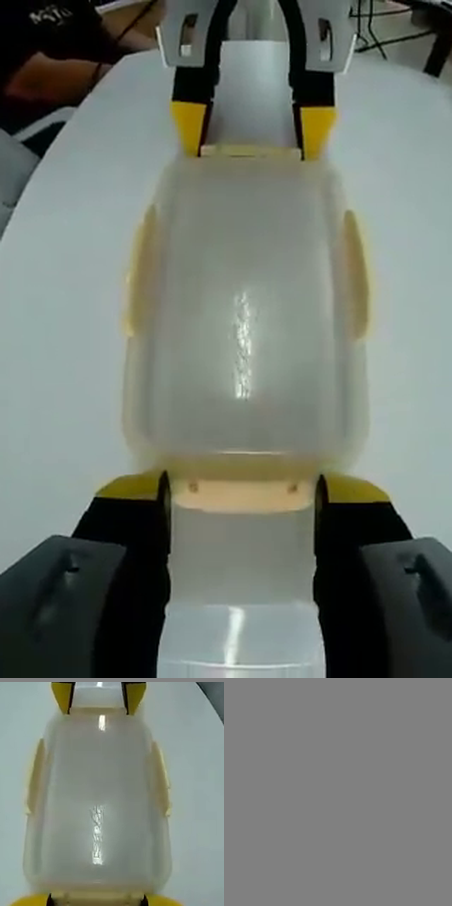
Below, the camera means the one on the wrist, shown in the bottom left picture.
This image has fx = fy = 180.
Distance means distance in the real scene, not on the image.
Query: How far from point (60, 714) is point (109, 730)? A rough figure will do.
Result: Approx. 0.07 m.
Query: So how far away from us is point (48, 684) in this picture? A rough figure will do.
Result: Approx. 0.23 m.
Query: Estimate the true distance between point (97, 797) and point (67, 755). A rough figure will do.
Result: Approx. 0.05 m.
